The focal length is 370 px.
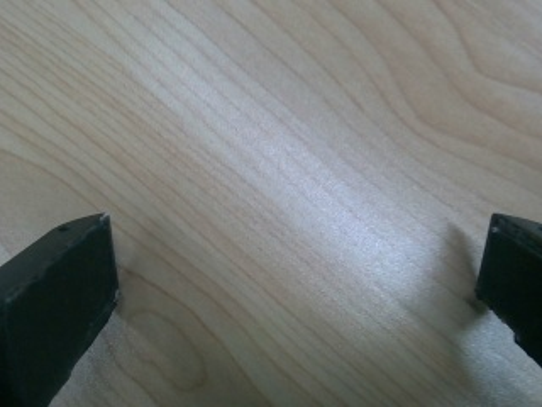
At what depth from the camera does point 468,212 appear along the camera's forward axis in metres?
0.103

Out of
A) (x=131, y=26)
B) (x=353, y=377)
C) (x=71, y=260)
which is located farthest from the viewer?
(x=131, y=26)

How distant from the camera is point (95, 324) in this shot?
0.075m

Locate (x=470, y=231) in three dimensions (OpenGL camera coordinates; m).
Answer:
(0.054, -0.008, -0.101)

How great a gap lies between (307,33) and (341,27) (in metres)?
0.011

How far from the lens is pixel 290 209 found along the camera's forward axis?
0.335 ft

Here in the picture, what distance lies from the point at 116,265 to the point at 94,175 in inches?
1.06

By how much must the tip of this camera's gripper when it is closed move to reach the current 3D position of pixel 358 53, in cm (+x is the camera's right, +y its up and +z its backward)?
(2.0, 5.2, -0.1)

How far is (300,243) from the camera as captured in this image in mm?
100

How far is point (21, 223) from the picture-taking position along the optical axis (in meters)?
0.100

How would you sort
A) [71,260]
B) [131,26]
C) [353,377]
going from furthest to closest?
[131,26] > [353,377] > [71,260]

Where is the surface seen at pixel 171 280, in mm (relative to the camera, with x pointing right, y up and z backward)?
(-26, -21, -97)

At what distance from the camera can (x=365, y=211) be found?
4.02 inches

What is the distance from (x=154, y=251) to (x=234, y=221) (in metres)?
0.023

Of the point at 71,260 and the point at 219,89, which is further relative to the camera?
the point at 219,89

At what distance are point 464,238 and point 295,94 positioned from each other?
0.063 m

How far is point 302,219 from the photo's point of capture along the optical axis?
0.333 ft

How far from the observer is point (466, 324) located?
96 mm

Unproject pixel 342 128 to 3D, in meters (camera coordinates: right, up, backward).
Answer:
(0.021, 0.022, -0.108)

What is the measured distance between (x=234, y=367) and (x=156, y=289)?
28 millimetres

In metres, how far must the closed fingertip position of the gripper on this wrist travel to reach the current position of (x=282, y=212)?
0.012

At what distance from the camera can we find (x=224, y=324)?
95mm

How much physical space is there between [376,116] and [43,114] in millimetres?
99

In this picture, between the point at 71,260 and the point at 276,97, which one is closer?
the point at 71,260

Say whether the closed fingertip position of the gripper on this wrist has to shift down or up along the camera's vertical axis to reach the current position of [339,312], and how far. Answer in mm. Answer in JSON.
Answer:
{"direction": "down", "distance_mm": 22}

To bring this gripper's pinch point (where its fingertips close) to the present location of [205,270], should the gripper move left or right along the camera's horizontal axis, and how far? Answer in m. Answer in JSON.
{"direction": "left", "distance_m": 0.024}
